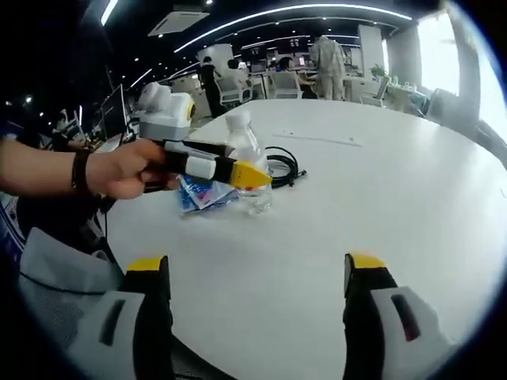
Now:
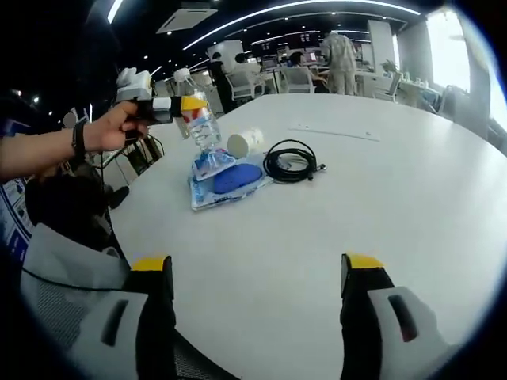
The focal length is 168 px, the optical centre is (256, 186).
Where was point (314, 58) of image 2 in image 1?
[303, 62]
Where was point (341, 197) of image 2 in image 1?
[323, 202]
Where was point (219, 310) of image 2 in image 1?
[209, 310]
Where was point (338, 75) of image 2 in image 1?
[326, 80]
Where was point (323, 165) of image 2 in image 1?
[305, 171]
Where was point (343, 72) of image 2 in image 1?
[331, 77]
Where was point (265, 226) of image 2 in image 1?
[251, 230]
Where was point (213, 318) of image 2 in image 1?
[204, 318]
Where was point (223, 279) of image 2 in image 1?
[212, 281]
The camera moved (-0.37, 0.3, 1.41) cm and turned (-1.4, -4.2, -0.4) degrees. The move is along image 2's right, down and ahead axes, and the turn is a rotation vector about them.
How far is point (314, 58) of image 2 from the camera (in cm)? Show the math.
Match in image 1: (303, 62)
Lens distortion: too large to triangulate
Estimated depth ≈ 224.0 cm
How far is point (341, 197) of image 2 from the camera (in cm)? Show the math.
Match in image 1: (323, 202)
Lens distortion: too large to triangulate
Estimated depth ≈ 25.9 cm
